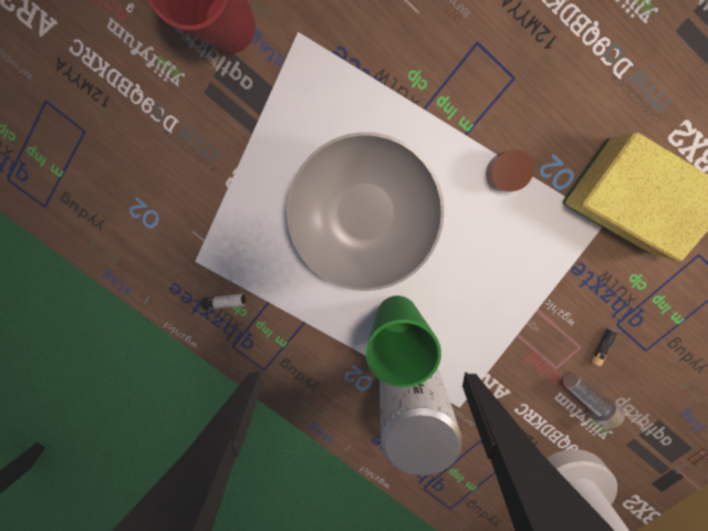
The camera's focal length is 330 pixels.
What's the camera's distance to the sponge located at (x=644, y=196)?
29.8 cm
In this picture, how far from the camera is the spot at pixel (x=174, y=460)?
150.2 cm
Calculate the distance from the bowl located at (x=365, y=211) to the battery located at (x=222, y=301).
19.7 cm
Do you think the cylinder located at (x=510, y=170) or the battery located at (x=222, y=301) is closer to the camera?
the cylinder
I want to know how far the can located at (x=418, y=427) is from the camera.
29.2 cm
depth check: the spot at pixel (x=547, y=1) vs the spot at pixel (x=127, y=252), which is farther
the spot at pixel (x=127, y=252)
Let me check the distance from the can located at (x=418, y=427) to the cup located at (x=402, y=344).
9.0 cm
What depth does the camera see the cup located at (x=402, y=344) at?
36.0 cm
